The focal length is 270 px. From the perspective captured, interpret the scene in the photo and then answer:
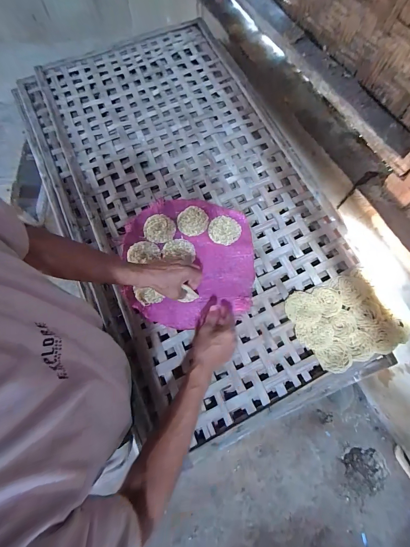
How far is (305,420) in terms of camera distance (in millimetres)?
1254

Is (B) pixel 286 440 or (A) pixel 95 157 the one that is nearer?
(A) pixel 95 157

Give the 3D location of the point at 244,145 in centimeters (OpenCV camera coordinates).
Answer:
(11.4, -36.9, 78.1)

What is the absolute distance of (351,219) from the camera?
83.2 centimetres

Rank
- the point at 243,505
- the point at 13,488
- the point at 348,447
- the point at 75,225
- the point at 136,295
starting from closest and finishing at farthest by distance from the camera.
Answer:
the point at 13,488
the point at 136,295
the point at 75,225
the point at 243,505
the point at 348,447

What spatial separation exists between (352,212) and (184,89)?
646mm

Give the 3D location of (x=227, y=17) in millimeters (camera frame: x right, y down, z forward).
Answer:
(84, -965, 1022)

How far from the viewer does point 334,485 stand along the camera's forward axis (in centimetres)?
115.7

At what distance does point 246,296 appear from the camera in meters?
0.640

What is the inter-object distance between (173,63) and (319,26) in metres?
0.445

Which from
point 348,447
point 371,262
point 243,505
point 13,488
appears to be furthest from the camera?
point 348,447

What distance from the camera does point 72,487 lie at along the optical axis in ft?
0.752

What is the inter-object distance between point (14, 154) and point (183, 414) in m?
1.491

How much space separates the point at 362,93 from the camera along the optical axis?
2.533ft

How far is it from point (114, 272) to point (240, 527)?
1189 millimetres

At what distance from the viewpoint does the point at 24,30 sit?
1492 millimetres

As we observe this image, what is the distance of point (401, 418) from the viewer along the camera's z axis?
1.098 m

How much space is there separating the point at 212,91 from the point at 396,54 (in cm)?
48.2

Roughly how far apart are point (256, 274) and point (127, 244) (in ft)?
1.081

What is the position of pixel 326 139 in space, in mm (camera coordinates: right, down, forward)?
(377, -416, 845)

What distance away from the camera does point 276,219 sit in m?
0.713

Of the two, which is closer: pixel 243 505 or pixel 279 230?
pixel 279 230

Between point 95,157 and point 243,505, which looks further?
point 243,505
